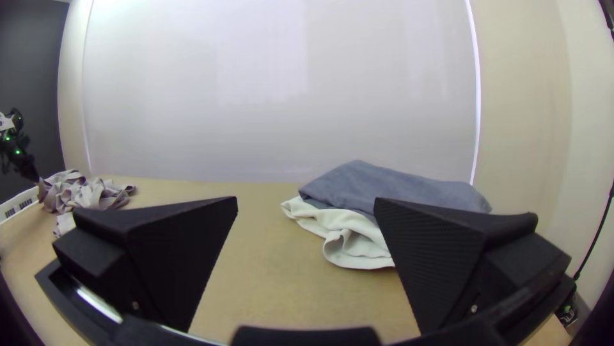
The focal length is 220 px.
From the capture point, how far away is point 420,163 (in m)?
0.66

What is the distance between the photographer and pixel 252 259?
0.28 m

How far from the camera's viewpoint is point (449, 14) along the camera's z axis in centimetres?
54.2

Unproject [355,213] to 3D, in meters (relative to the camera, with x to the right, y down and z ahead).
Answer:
(0.070, 0.096, 0.306)

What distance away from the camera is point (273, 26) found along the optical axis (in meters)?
0.60

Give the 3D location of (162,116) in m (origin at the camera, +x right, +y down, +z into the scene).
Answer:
(-0.537, -0.111, 0.683)

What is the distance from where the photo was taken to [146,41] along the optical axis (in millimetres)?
623

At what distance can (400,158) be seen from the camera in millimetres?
656

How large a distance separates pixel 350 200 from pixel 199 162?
1.904 feet

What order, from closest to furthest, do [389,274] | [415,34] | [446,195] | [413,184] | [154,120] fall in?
[389,274], [446,195], [413,184], [415,34], [154,120]

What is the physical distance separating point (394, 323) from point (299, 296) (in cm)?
11.0

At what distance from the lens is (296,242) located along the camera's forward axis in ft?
1.04

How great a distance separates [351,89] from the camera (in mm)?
621

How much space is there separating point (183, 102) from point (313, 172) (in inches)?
19.77

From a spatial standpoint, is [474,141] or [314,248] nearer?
[314,248]

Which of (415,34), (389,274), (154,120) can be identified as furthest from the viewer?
(154,120)

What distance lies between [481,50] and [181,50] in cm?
106.3

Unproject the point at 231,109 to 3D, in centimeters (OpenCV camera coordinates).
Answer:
(-23.8, -11.7, 65.9)

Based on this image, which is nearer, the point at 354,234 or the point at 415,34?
the point at 354,234

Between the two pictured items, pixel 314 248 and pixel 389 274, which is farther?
pixel 314 248

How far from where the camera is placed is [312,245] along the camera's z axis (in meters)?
0.31

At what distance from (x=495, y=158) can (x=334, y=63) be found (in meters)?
0.65

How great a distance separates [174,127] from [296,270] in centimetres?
67.7
